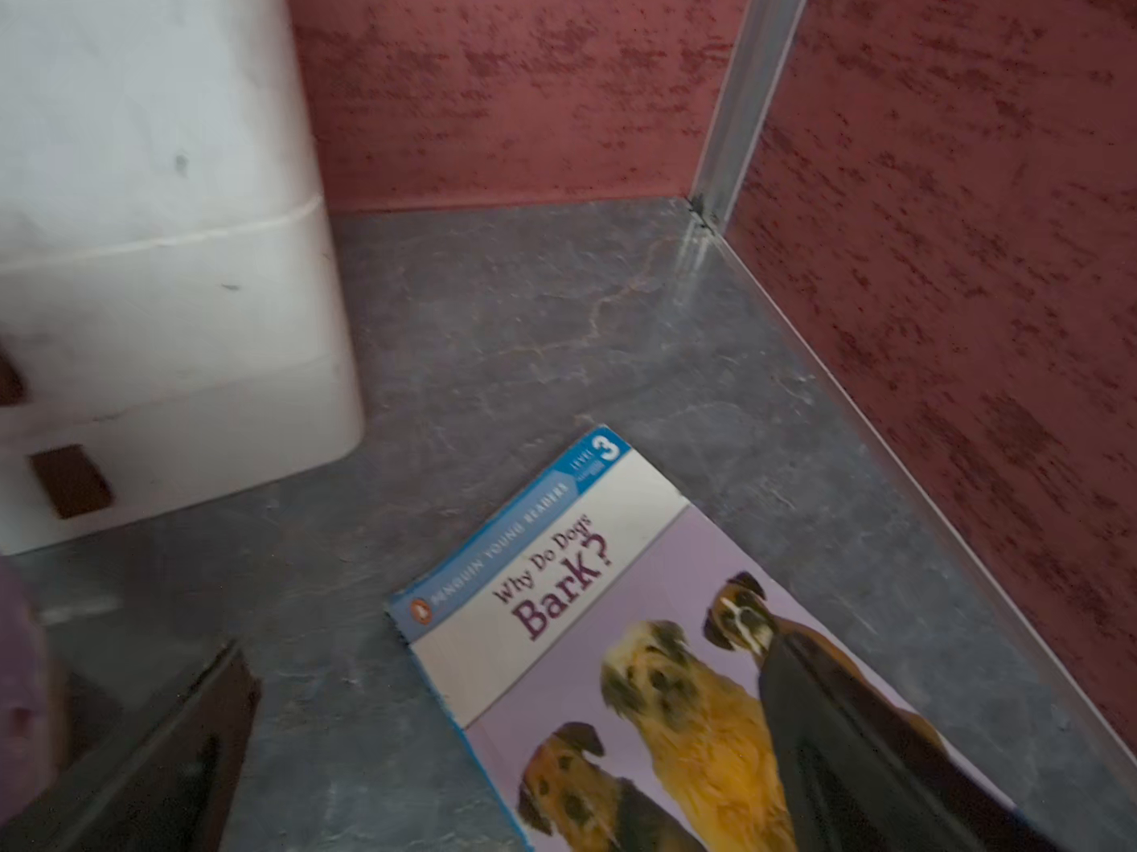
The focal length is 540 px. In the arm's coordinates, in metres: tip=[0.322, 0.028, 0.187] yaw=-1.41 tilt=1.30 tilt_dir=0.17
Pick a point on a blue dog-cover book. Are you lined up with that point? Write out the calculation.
Blue dog-cover book: at (593, 625)
Where the gripper would land if lowered straight down: (504, 849)
Error right in the picture ≈ 0.040 m
Error up in the picture ≈ 0.074 m
Picture right, in the arm's axes = (cos(yaw), sin(yaw)) = (cos(-1.41), sin(-1.41)) = (0.160, -0.987)
Picture up, in the arm's axes = (-sin(yaw), cos(yaw)) = (0.987, 0.160)
Move = error right · picture right + error up · picture up = 0.040 · (0.160, -0.987) + 0.074 · (0.987, 0.160) = (0.079, -0.028) m
New position = tip + move = (0.322, 0.028) + (0.079, -0.028) = (0.401, 0.000) m
Length of the move = √(0.079² + (-0.028)²) = 0.084 m
Lined up (within 0.02 m)? 0.084 ≥ 0.02, so no
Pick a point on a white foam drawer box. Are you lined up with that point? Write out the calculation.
White foam drawer box: at (73, 123)
Where the gripper would land if lowered straight down: (504, 849)
Error right in the picture ≈ -0.137 m
Error up in the picture ≈ 0.135 m
Picture right, in the arm's axes = (cos(yaw), sin(yaw)) = (cos(-1.41), sin(-1.41)) = (0.160, -0.987)
Picture up, in the arm's axes = (-sin(yaw), cos(yaw)) = (0.987, 0.160)
Move = error right · picture right + error up · picture up = -0.137 · (0.160, -0.987) + 0.135 · (0.987, 0.160) = (0.111, 0.157) m
New position = tip + move = (0.322, 0.028) + (0.111, 0.157) = (0.433, 0.185) m
Length of the move = √(0.111² + 0.157²) = 0.192 m
Lined up (within 0.02 m)? 0.192 ≥ 0.02, so no
